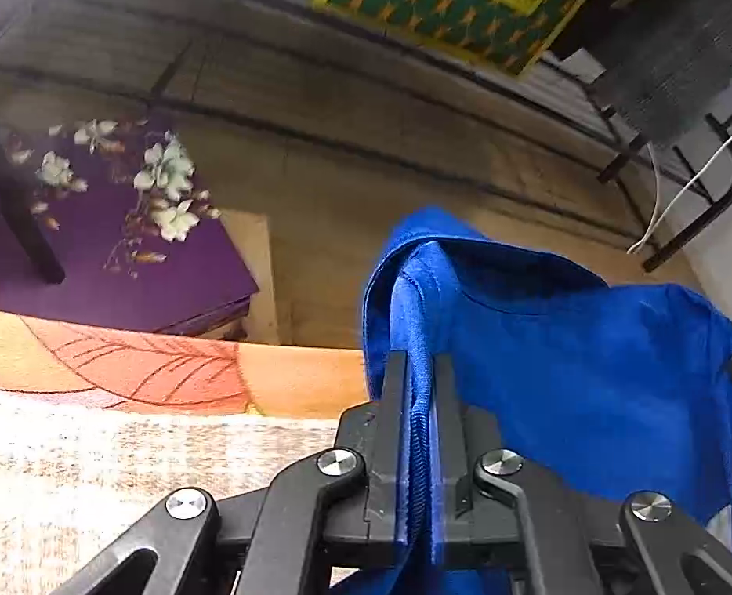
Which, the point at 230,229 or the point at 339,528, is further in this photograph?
the point at 230,229

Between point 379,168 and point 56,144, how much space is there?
0.548m

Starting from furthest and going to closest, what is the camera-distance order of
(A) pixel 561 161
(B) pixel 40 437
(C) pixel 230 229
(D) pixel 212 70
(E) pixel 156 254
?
(A) pixel 561 161
(D) pixel 212 70
(C) pixel 230 229
(E) pixel 156 254
(B) pixel 40 437

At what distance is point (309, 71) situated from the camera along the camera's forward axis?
0.835 meters

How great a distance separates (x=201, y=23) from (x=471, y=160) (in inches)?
23.79

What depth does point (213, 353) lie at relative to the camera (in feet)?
0.540

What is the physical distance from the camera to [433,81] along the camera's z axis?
1015 millimetres

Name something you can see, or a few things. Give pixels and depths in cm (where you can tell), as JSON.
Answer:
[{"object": "bright blue garment", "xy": [602, 376]}, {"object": "purple flowered box", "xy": [128, 254], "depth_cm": 30.9}, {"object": "orange patterned cover", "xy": [99, 361], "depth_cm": 14.5}]

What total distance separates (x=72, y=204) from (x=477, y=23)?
533 millimetres

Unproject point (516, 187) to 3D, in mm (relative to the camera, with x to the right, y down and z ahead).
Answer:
(319, -231, 965)

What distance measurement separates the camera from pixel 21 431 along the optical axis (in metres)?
0.120

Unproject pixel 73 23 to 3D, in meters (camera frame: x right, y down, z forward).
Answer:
(-0.519, -0.442, 0.611)

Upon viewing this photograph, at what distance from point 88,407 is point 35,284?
0.181 metres

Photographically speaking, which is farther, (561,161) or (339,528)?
(561,161)

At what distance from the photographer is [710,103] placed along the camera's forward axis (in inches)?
19.71

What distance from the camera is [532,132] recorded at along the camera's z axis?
3.717 ft

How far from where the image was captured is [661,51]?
0.504m

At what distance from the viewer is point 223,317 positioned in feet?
1.099
